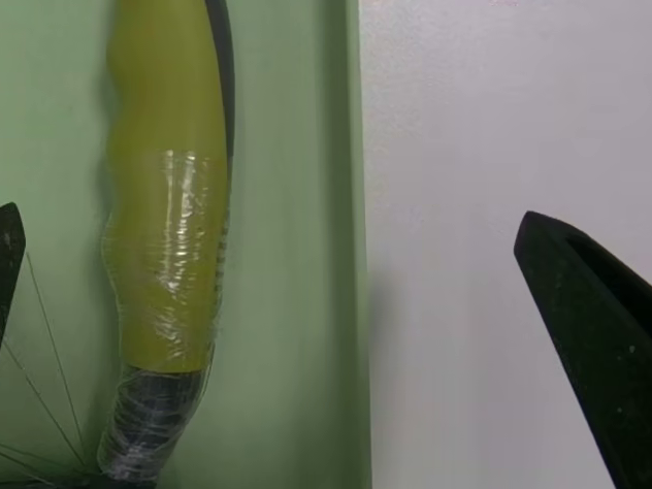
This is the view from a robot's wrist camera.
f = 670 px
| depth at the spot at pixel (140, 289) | 5.5 in |
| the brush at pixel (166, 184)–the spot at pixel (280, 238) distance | 1.7 in |
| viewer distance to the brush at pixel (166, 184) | 5.5 in |
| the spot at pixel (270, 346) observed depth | 7.1 in |
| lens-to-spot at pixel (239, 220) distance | 6.8 in |
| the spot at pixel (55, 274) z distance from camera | 6.5 in |
